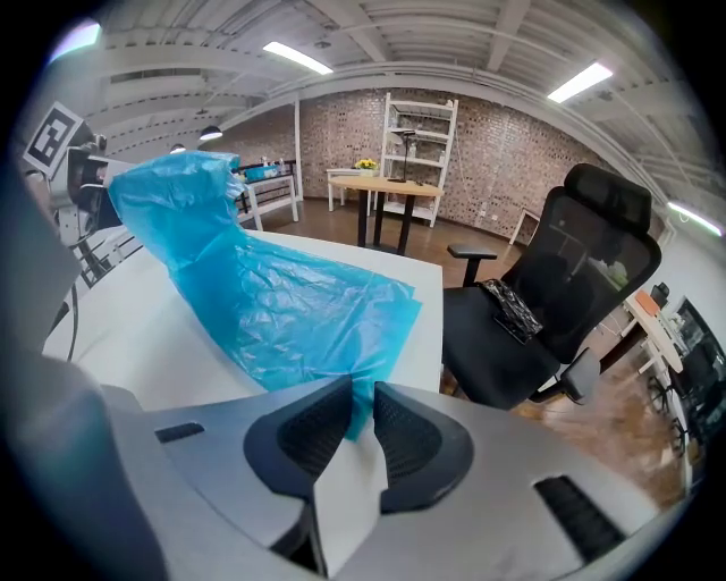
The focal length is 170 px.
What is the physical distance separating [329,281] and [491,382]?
1.770 feet

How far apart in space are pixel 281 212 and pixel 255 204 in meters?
1.314

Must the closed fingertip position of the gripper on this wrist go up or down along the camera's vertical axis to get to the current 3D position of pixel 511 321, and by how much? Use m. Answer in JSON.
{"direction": "down", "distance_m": 0.060}

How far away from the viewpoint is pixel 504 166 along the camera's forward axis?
2013 millimetres

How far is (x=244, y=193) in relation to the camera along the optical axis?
8.502 ft

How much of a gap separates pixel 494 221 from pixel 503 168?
98.8 centimetres

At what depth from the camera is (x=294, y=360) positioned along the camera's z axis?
122mm

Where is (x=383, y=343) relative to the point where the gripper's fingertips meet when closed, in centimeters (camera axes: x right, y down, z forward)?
(2.2, -1.3, 3.0)

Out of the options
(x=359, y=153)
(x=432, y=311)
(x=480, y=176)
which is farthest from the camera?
(x=359, y=153)

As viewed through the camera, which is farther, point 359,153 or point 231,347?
point 359,153

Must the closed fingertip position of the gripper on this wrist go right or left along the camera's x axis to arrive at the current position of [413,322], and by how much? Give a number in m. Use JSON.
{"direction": "right", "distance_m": 0.051}

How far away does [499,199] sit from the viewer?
2.373 meters

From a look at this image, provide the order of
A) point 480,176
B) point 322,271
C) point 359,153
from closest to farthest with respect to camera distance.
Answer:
point 322,271, point 480,176, point 359,153

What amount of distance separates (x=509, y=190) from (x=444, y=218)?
134.6 centimetres

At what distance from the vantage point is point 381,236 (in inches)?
87.54

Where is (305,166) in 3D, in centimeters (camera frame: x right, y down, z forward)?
(-137.7, -297.0, 330.9)

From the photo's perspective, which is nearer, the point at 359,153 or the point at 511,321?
the point at 511,321

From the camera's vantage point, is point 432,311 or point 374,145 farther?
point 374,145

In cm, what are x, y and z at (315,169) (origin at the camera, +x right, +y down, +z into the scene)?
(-111.2, -281.8, 329.1)

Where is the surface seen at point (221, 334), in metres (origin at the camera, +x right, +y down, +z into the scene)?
(-0.135, 0.038, 0.132)

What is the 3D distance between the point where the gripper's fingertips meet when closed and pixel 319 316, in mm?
69

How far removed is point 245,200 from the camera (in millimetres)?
2636

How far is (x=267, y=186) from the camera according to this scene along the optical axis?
2.986 meters

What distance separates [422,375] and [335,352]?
2.73 inches

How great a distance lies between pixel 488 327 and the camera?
0.563 metres

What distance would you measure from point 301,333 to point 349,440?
0.091 m

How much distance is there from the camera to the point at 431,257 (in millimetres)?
1896
